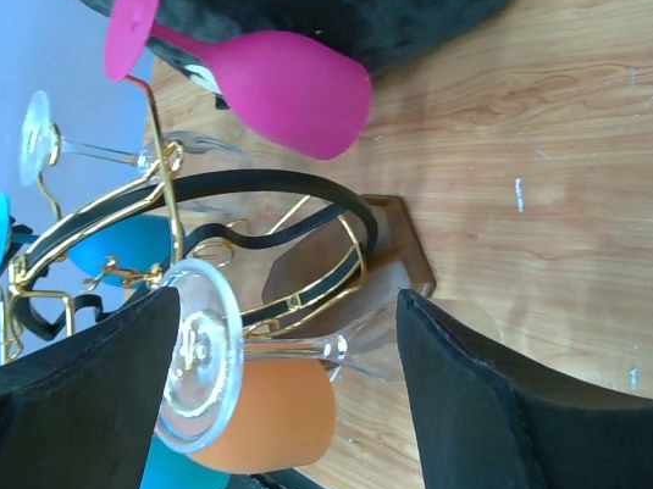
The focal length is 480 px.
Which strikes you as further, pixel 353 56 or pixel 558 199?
pixel 353 56

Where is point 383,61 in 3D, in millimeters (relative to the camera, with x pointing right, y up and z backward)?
(48, 153, -397)

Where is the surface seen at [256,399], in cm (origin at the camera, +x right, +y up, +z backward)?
(-4.5, -9.9, -30.3)

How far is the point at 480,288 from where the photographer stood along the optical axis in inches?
14.88

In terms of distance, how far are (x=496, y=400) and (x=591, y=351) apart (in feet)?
0.95

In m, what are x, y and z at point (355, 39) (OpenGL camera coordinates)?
(0.022, 0.157, -0.362)

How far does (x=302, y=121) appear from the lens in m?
0.32

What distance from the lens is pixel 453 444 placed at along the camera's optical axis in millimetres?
95

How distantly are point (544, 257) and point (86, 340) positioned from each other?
32.3cm

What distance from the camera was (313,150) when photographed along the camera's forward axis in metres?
0.34

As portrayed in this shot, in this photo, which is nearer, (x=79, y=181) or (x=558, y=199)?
(x=558, y=199)

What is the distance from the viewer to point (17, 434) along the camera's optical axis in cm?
6.5

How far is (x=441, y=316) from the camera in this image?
119 millimetres

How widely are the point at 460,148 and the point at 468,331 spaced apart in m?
0.32

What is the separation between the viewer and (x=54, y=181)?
32.63 inches

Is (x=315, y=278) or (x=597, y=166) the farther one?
(x=315, y=278)

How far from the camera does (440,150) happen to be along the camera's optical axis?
41.6 centimetres

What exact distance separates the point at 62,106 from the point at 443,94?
722 mm

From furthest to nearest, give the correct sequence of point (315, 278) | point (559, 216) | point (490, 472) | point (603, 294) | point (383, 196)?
point (315, 278) > point (383, 196) > point (559, 216) > point (603, 294) > point (490, 472)

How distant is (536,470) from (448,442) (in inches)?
1.50

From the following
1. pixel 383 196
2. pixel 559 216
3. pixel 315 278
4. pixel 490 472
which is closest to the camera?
pixel 490 472

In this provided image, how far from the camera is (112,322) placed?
110 mm

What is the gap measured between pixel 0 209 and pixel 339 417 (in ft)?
1.18
